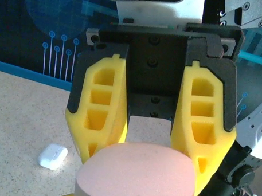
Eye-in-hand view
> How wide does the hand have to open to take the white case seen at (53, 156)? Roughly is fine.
4 cm
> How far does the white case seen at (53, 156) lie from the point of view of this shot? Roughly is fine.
43 cm
